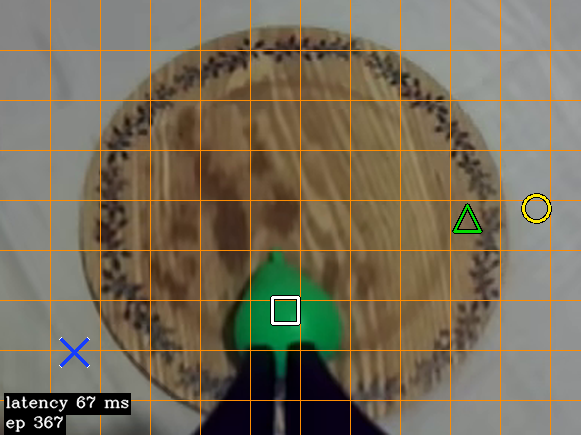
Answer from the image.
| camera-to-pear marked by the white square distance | 14 inches |
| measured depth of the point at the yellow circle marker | 18 inches |
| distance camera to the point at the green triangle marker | 17 inches |
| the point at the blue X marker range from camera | 16 inches |
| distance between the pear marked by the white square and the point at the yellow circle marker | 9 inches |
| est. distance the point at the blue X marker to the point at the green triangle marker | 12 inches |
